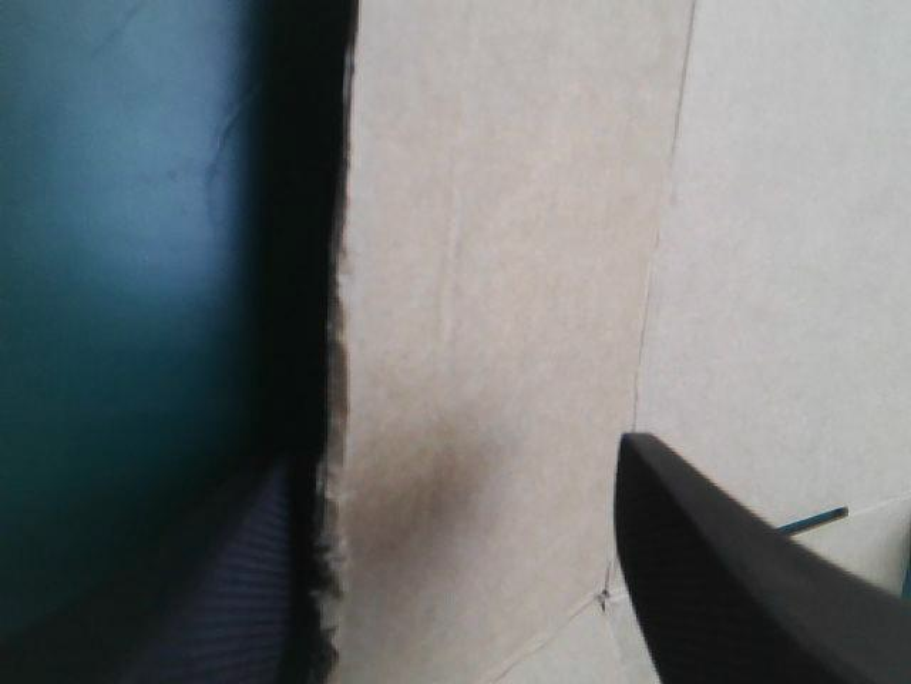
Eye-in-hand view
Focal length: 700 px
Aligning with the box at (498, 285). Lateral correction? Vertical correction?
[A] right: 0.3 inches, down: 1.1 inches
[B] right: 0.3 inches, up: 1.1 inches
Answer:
[B]
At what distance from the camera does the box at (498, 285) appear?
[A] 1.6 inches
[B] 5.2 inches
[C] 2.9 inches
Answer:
[B]
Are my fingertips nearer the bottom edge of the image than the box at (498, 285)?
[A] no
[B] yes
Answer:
[B]
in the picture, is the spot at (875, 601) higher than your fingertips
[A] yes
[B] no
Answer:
[B]
